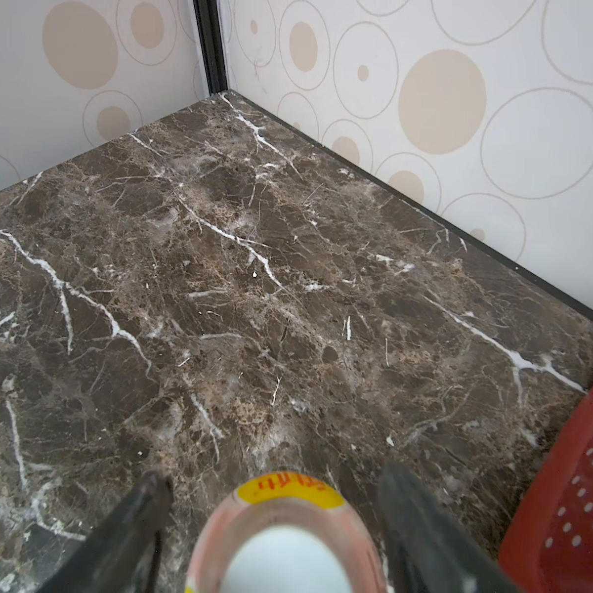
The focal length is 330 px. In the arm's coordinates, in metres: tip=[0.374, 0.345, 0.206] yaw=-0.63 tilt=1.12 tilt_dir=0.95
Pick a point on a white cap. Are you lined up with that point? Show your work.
White cap: pixel (286, 560)
Where the gripper would land if lowered straight down: (280, 537)
Gap right in the picture: about 0.002 m
Gap up in the picture: about -0.016 m
Picture right, in the arm's axes = (cos(yaw), sin(yaw)) = (cos(-0.63), sin(-0.63)) = (0.808, -0.589)
Picture up, in the arm's axes = (-sin(yaw), cos(yaw)) = (0.589, 0.808)
Move = gap right * picture right + gap up * picture up = 0.002 * (0.808, -0.589) + (-0.016) * (0.589, 0.808) = (-0.008, -0.014) m
Goal = tip + move = (0.374, 0.345) + (-0.008, -0.014) = (0.366, 0.331) m
Distance to move = sqrt((-0.008)^2 + (-0.014)^2) = 0.016 m
Lined up (within 0.02 m)? 0.016 < 0.02, so yes
